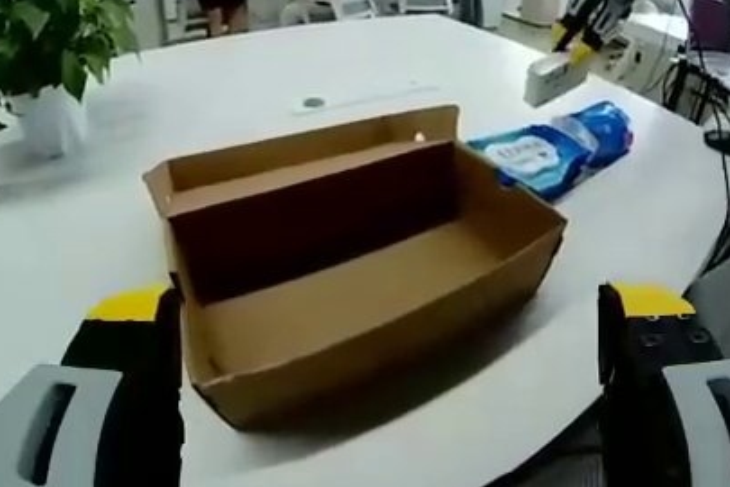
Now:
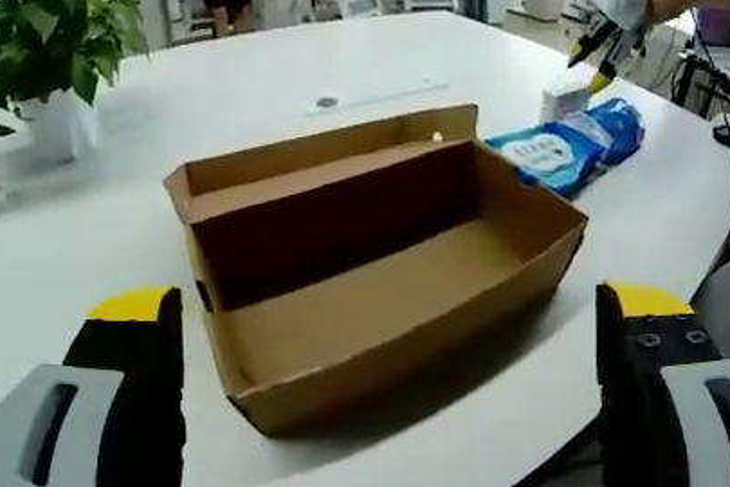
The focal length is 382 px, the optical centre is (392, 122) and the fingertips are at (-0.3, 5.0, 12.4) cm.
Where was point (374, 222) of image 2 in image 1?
[351, 220]
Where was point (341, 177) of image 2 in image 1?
[318, 175]
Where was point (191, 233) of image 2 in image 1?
[169, 227]
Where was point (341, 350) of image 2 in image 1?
[312, 343]
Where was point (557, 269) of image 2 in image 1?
[535, 270]
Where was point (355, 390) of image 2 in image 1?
[327, 384]
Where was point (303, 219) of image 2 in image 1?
[281, 215]
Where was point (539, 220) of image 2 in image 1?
[517, 222]
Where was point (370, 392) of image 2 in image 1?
[343, 386]
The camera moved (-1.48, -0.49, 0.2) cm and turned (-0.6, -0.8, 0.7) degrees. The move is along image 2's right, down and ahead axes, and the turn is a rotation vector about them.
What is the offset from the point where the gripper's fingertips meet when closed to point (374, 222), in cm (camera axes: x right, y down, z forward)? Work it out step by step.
In image 1: (351, 220)
Lens distortion: small
Corrected for the turn = (351, 220) rotated by (0.6, 0.8, -0.7) degrees = (358, 216)
Parallax in x = 358 - 374 = -16 px
Pixels from centre = 358 - 392 = -34 px
Depth = (focal length * move right - pixels from centre * move ahead) / parallax = (382 * (-1.48) - (-34) * 0.2) / (-16) = (-565.36 - (-6.8)) / (-16) = -558.56 / (-16) = 34.9 cm
Right of the camera: about -1.7 cm
Down from the camera: about 9.4 cm
Offset = (right, down, depth) - fingertips = (-1.7, 9.4, 34.9) - (-0.3, 5.0, 12.4) = (-1.4, 4.4, 22.5) cm
Would the fingertips close on that exact spot? no
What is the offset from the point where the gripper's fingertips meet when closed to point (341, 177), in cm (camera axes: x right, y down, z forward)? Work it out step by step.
In image 1: (318, 175)
Lens distortion: small
Corrected for the turn = (318, 175) rotated by (0.6, 0.8, -0.7) degrees = (324, 172)
Parallax in x = 324 - 341 = -17 px
Pixels from centre = 324 - 392 = -68 px
Depth = (focal length * move right - pixels from centre * move ahead) / parallax = (382 * (-1.48) - (-68) * 0.2) / (-17) = (-565.36 - (-13.6)) / (-17) = -551.76 / (-17) = 32.5 cm
Right of the camera = (x - centre x) * depth / focal length = (341 - 392) * 32.5 / 382 = -4.3 cm
Down from the camera = (y - centre y) * depth / focal length = (177 - 122) * 32.5 / 382 = 4.7 cm
Offset = (right, down, depth) - fingertips = (-4.3, 4.7, 32.5) - (-0.3, 5.0, 12.4) = (-4.0, -0.3, 20.1) cm
Would the fingertips close on that exact spot? no
